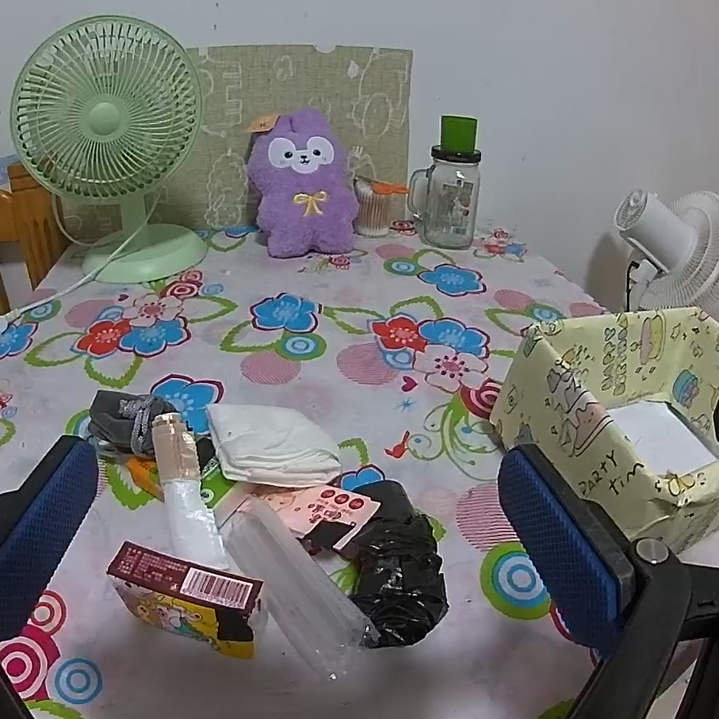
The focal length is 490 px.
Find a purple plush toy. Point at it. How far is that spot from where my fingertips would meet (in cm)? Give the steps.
Where the fingertips would meet: pixel (295, 428), depth ≈ 13.1 cm
Purple plush toy: pixel (304, 184), depth ≈ 63.1 cm
Forward = object depth − fingertip depth = 63.1 − 13.1 = 50.0 cm
Right of the fingertips ≈ 1.0 cm
Down from the fingertips ≈ -18.9 cm
Distance = √(forward² + right² + down²) = √(50.0² + 1.0² + (-18.9)²) = 53.5 cm
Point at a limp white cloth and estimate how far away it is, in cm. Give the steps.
Location: (271, 443)
Edges: (212, 441), (339, 452)
Size in pixels = √((339 − 212)² + (452 − 441)²) = 127 px
True size ≈ 7.8 cm
Depth = focal length × true size ÷ size in pixels = 490 × 7.8 ÷ 127 = 30.1 cm
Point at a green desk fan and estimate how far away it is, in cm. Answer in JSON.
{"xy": [108, 143], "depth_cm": 46.9}
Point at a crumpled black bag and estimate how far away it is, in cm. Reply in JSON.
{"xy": [398, 572], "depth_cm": 21.4}
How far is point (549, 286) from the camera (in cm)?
56.6
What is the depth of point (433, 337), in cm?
47.0
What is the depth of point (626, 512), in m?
0.181
